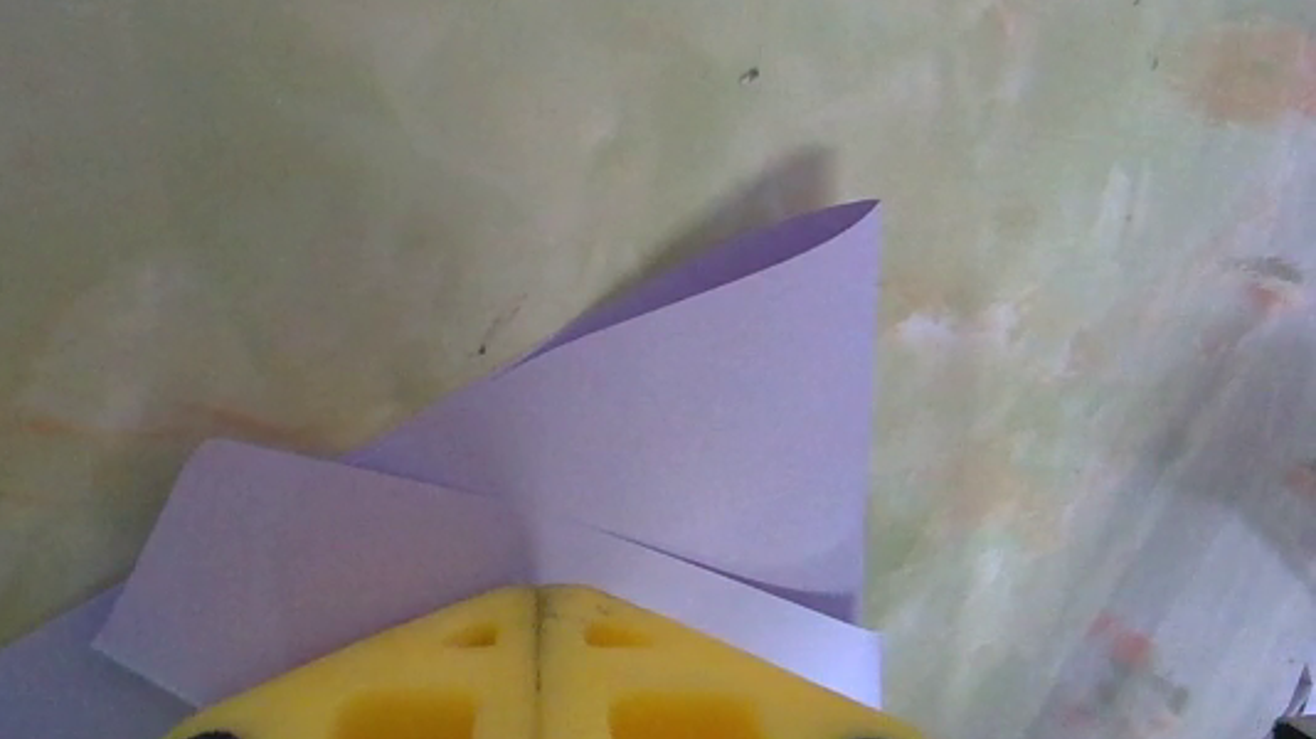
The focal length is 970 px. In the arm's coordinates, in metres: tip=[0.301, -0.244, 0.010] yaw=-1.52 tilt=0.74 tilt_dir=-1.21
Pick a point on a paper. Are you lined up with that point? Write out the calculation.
Paper: pixel (277, 557)
Where the gripper would land, going straight down: (538, 575)
Offset right in the image ≈ -0.027 m
Offset up in the image ≈ 0.014 m
Image right, in the arm's axes = (cos(yaw), sin(yaw)) = (cos(-1.52), sin(-1.52)) = (0.051, -0.999)
Image up, in the arm's axes = (-sin(yaw), cos(yaw)) = (0.999, 0.051)
Move = offset right × image right + offset up × image up = -0.027 × (0.051, -0.999) + 0.014 × (0.999, 0.051) = (0.013, 0.028) m
Goal = tip + move = (0.301, -0.244) + (0.013, 0.028) = (0.314, -0.216) m
Distance to move = √(0.013² + 0.028²) = 0.031 m
Lined up (within 0.02 m)? 0.031 ≥ 0.02, so no
